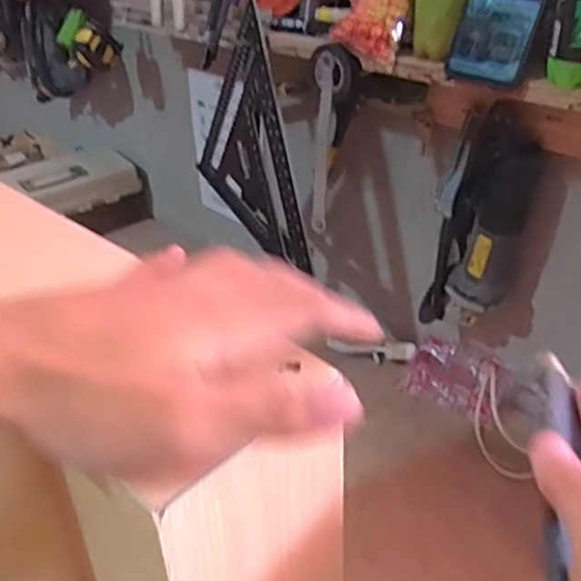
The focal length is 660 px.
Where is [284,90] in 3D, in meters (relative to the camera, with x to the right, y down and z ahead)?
(-0.010, -0.314, 1.029)

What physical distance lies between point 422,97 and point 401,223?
221 millimetres

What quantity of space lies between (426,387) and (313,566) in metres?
0.724

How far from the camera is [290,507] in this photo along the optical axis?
28.7cm

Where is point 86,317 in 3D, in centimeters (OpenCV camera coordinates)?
(-7.4, 1.0, 23.8)

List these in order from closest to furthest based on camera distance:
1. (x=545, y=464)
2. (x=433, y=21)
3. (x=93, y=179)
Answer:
(x=545, y=464) → (x=433, y=21) → (x=93, y=179)

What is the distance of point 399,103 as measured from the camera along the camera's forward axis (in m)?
0.902

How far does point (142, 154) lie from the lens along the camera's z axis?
1537 millimetres

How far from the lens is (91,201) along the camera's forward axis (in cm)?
151.0

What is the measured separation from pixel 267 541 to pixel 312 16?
70.6 cm

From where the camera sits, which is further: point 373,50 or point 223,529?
point 373,50

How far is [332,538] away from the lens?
328mm

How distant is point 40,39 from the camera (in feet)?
4.575

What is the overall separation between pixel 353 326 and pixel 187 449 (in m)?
0.107

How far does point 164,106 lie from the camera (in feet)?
4.607

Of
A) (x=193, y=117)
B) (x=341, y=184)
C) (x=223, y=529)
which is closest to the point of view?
(x=223, y=529)

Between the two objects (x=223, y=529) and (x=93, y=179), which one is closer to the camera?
(x=223, y=529)

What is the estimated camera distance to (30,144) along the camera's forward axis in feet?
6.440

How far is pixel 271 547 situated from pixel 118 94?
139.7 cm

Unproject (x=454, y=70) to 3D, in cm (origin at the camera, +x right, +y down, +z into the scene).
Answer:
(16.1, -21.5, 64.6)

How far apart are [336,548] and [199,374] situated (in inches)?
5.86

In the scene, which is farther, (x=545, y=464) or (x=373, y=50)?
(x=373, y=50)

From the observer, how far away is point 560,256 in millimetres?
873
